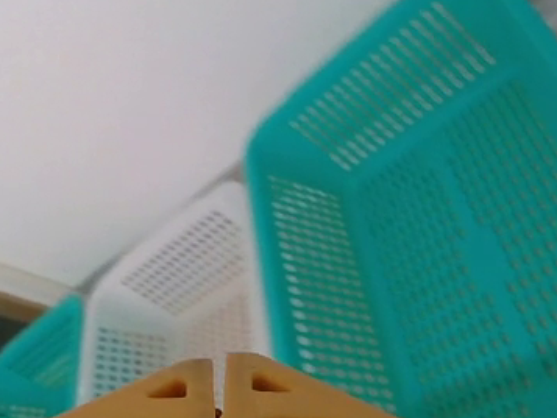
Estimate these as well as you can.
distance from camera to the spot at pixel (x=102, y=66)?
I'd estimate 0.57 m.
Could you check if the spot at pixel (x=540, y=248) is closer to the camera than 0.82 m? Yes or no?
Yes
